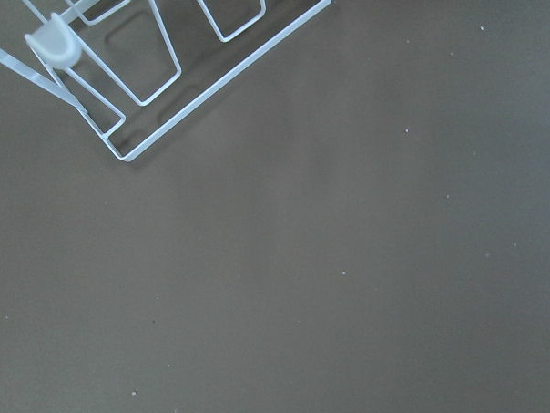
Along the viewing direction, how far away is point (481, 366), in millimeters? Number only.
353

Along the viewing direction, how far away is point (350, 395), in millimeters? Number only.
354

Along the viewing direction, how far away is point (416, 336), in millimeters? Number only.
355

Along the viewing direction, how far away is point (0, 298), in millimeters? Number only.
361

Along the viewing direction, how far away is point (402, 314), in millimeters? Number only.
356

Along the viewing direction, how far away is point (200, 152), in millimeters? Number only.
362

